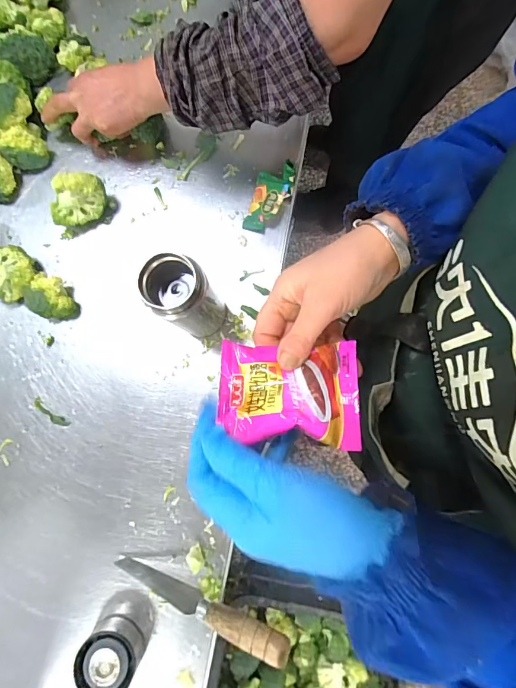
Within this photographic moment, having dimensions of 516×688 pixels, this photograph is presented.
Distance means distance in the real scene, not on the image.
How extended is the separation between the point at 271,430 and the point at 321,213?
4.060 ft

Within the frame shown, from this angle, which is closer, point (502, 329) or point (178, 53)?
point (502, 329)

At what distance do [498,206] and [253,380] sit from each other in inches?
7.65

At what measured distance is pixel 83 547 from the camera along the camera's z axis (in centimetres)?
50.6

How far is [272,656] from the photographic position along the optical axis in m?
0.415

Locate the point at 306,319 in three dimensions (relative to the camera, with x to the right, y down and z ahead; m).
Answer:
(0.035, -0.019, 0.283)

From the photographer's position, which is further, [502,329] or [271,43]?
[271,43]

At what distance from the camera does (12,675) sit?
0.495 meters

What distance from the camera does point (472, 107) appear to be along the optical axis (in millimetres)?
1416

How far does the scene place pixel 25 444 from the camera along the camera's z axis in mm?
518

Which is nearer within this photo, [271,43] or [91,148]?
[271,43]

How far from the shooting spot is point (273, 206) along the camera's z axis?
0.510 m

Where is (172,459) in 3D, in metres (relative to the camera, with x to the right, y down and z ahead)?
(-0.103, 0.135, 0.512)

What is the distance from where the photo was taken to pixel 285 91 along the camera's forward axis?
356 mm

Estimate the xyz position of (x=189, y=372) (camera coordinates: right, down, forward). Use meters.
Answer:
(-0.086, 0.031, 0.518)

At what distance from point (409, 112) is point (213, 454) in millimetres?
712

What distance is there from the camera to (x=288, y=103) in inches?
14.45

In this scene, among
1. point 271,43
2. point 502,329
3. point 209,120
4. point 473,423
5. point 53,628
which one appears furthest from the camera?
point 53,628

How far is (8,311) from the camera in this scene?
536 millimetres

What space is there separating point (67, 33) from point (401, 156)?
0.568 meters

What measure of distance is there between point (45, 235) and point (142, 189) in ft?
0.483

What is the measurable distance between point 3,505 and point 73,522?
0.088 metres

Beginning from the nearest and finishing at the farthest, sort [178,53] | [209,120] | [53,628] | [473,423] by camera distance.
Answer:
[473,423] < [178,53] < [209,120] < [53,628]
